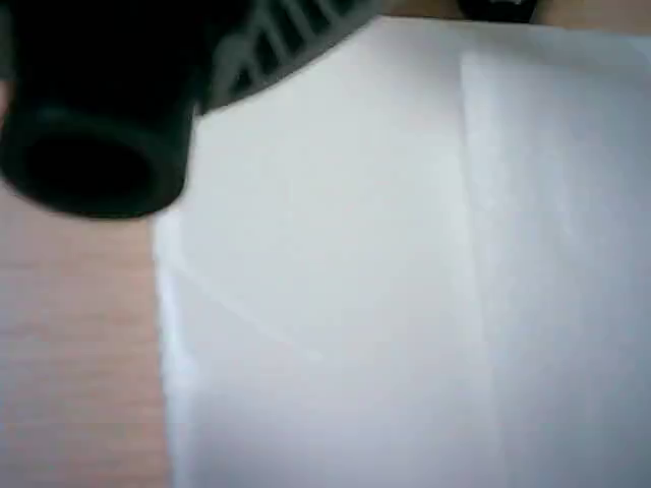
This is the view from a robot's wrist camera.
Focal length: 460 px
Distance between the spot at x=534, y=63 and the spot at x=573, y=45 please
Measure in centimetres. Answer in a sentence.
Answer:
A straight line from the spot at x=534, y=63 to the spot at x=573, y=45 would be 1.4cm long.
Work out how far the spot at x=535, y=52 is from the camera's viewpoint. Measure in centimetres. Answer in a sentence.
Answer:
The image puts the spot at x=535, y=52 at a depth of 16.4cm.
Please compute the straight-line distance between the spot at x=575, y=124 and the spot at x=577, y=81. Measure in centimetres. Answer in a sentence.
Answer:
Measured in 3D, the distance from the spot at x=575, y=124 to the spot at x=577, y=81 is 1.6cm.
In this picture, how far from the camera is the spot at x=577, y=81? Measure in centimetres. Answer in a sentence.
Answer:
The camera depth at the spot at x=577, y=81 is 16.8cm.
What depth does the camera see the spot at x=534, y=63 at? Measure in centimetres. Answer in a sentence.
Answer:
Seen from the camera, the spot at x=534, y=63 lies at a depth of 16.6cm.
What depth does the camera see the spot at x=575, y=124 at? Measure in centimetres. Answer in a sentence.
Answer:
The distance from the camera to the spot at x=575, y=124 is 17.5cm.
